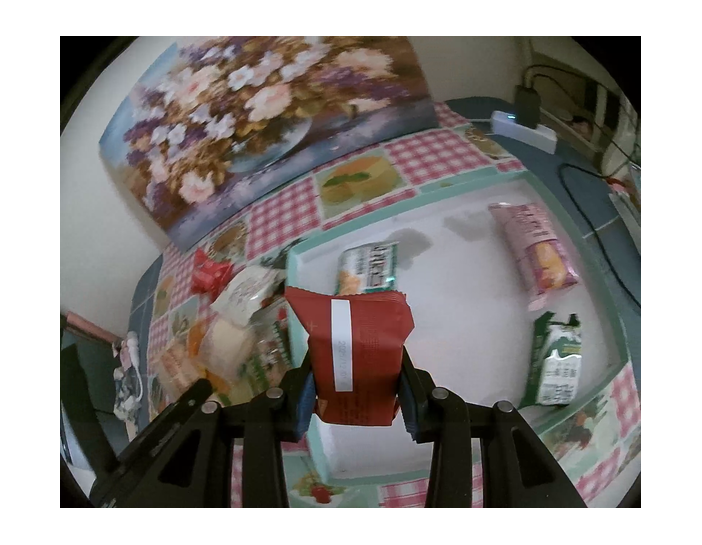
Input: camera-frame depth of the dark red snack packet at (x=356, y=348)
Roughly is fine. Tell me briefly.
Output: 90 millimetres or so.
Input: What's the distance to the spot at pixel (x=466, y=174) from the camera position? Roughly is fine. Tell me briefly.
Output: About 226 millimetres from the camera.
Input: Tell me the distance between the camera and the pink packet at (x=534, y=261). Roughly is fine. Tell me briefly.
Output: 136 millimetres.
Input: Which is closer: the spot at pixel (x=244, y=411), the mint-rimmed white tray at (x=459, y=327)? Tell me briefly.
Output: The spot at pixel (x=244, y=411) is nearer the lens.
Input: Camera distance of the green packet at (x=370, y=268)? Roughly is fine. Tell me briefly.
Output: Approximately 187 millimetres.
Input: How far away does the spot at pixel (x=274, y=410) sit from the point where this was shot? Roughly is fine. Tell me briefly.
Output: I'd estimate 67 millimetres.
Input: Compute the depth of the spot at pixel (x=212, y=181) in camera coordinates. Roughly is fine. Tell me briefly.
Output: About 306 millimetres from the camera.
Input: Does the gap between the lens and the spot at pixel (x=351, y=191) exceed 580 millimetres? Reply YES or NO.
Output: NO.
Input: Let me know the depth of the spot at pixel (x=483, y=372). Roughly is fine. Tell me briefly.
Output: The depth is 149 millimetres.
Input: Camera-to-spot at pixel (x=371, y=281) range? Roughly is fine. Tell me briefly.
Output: Its depth is about 181 millimetres.
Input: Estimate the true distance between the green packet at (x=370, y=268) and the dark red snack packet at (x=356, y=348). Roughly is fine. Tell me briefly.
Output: 107 millimetres
